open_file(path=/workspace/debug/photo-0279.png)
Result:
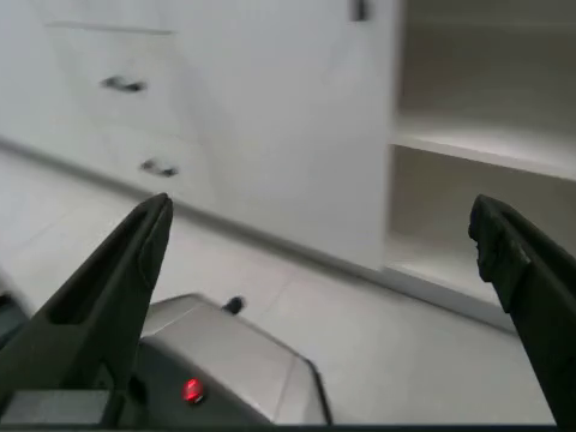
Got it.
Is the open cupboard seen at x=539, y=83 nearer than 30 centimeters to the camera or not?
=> no
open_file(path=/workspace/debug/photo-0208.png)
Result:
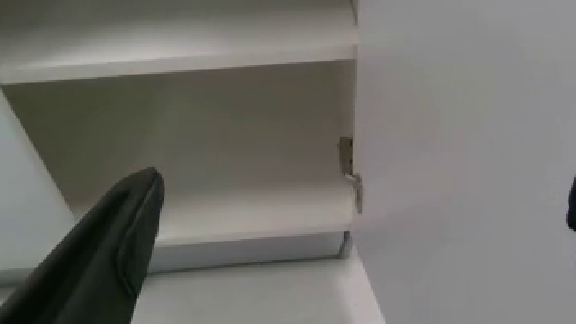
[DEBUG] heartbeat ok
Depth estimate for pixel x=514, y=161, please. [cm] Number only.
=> 28.0
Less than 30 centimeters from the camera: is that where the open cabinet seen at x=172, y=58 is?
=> no
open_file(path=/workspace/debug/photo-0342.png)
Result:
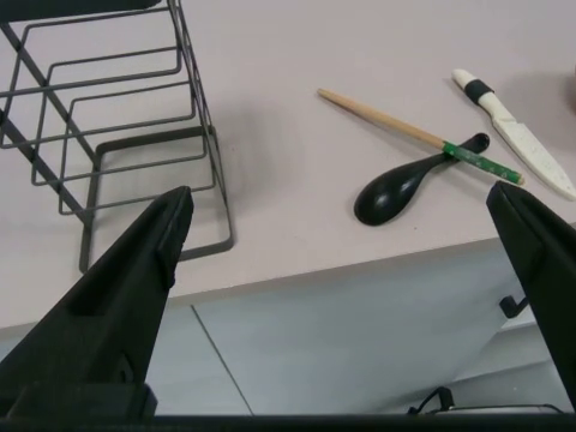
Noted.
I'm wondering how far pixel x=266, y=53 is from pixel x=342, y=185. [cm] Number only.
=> 27.0
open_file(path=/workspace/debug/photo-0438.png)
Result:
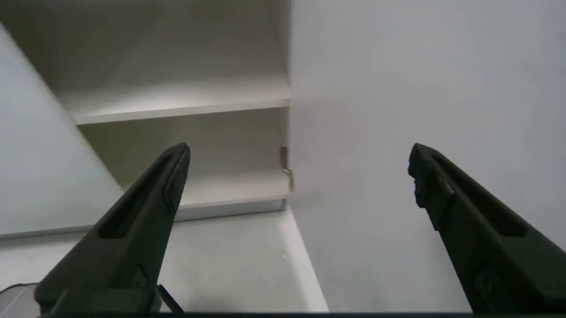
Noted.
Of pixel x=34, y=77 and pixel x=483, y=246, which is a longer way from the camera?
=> pixel x=34, y=77
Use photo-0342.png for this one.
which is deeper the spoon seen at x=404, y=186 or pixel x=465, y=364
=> pixel x=465, y=364
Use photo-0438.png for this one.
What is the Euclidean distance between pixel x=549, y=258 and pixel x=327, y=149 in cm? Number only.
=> 29.7
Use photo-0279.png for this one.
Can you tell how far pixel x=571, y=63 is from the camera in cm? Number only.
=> 62.7
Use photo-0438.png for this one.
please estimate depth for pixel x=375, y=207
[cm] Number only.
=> 26.8
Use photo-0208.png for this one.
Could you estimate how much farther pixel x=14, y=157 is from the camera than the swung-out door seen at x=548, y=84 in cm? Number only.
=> 37.0
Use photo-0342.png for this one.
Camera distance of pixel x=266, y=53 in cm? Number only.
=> 53.1
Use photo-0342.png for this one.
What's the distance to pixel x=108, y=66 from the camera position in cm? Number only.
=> 52.8
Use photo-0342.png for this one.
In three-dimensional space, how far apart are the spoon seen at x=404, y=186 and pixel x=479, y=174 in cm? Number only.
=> 9.0
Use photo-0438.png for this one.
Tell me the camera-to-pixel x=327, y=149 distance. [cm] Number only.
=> 36.3
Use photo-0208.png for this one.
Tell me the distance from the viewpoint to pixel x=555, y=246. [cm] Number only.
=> 25.2
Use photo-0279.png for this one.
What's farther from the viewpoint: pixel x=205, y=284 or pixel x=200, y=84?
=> pixel x=205, y=284
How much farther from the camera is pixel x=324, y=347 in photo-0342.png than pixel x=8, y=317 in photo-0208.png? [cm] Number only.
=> 38.1
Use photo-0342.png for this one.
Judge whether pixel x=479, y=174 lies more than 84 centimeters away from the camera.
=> no
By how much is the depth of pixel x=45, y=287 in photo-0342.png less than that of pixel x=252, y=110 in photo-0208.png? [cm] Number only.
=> 56.8
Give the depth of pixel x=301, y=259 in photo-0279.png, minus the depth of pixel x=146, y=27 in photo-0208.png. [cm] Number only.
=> 35.7
